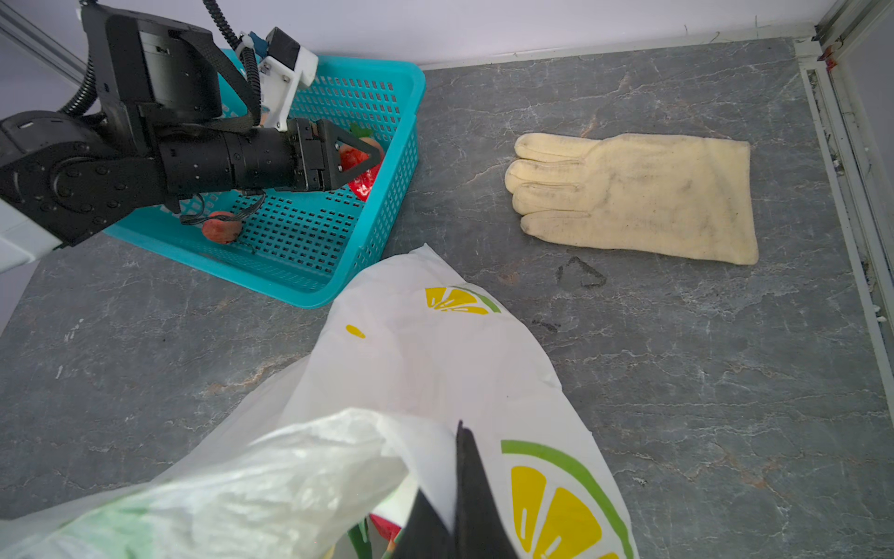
The beige glove at x=650, y=193 has a width of 13 cm.
The camera is separated from the basket by 42 cm.
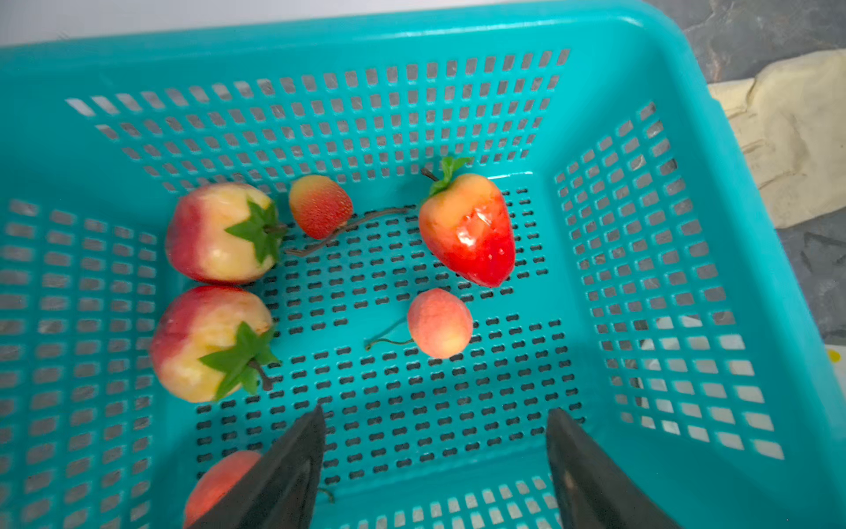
The large glossy red strawberry at x=465, y=221 has a width of 8 cm.
The camera is separated from the large glossy red strawberry at x=465, y=221 by 18 cm.
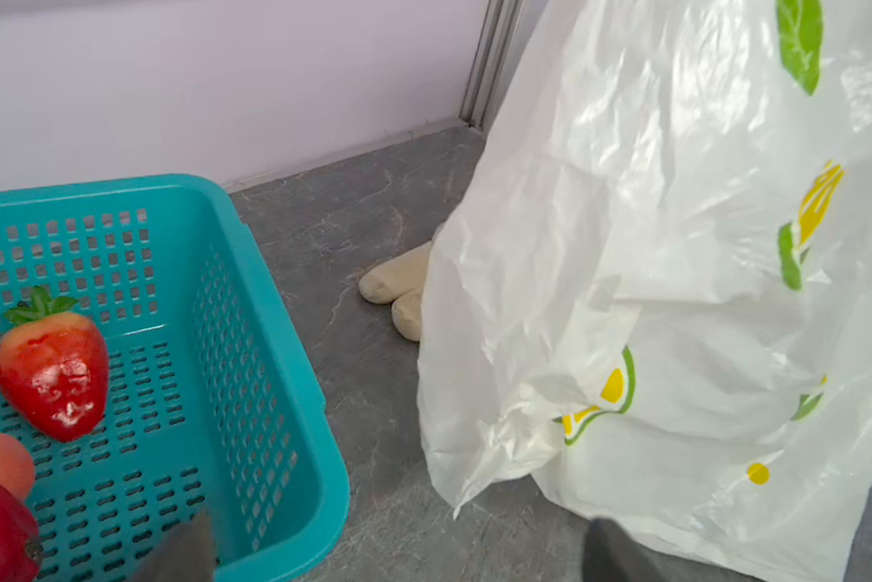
The camera is separated from the bag by 23 cm.
